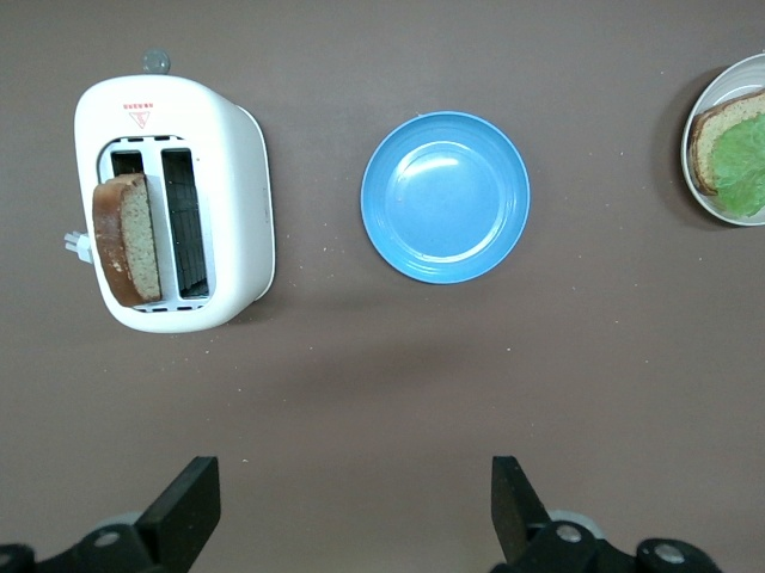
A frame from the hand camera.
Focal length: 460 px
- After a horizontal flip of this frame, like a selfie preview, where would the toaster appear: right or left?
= right
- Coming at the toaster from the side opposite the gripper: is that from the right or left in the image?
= left
